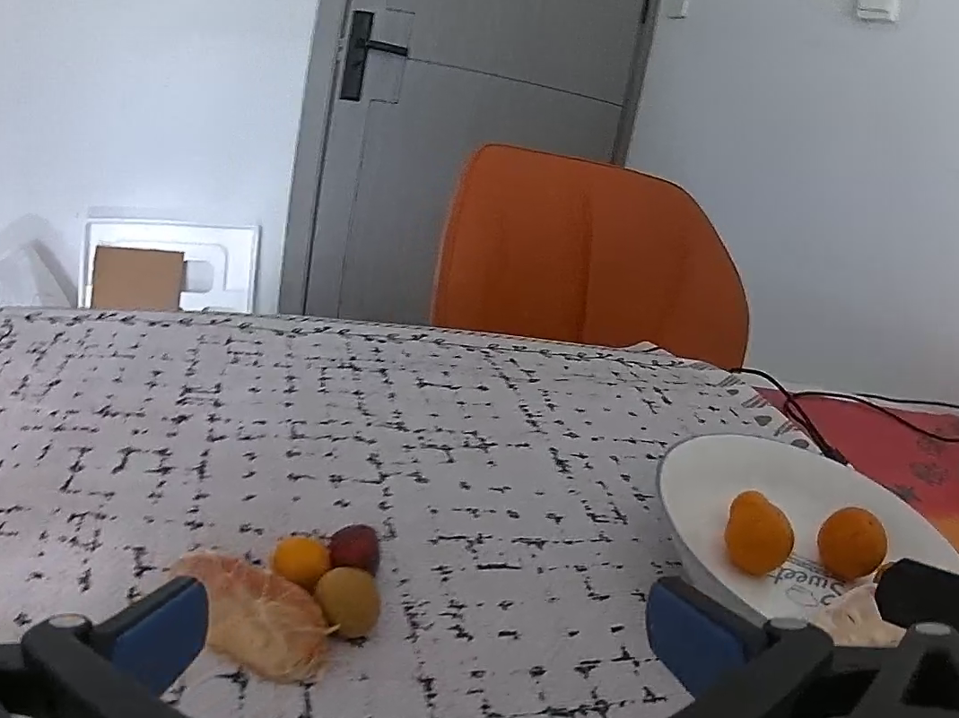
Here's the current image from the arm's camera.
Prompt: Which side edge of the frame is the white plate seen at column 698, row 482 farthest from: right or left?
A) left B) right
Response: A

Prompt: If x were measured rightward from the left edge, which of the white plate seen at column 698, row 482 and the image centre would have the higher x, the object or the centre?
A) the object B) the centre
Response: A

